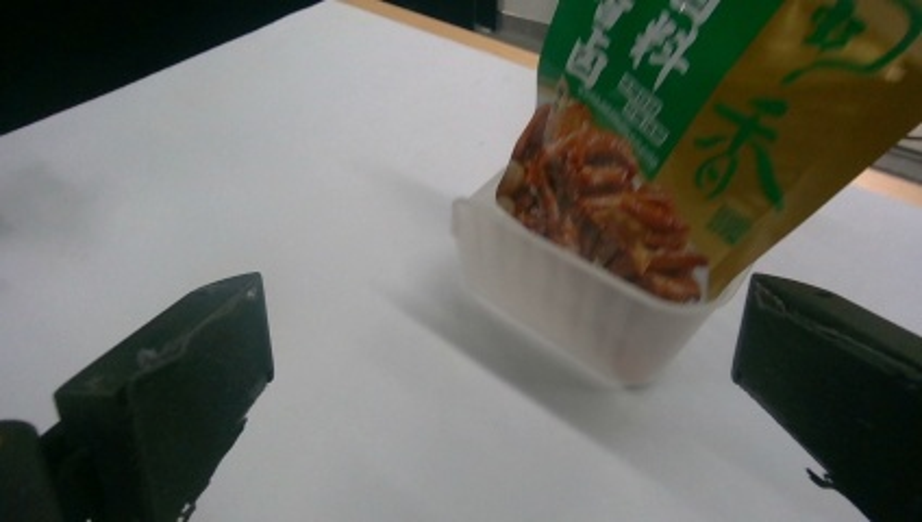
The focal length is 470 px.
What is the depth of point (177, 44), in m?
1.005
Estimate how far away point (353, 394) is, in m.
0.263
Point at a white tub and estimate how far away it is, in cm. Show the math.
Location: (577, 312)
Edges: (455, 240), (693, 334)
Apparent span = √((693 − 455)² + (334 − 240)²) = 256 px
Actual span ≈ 12.7 cm
Distance from the camera = focal length × actual span ÷ apparent span = 470 × 12.7 ÷ 256 = 23.3 cm
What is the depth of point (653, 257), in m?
0.221
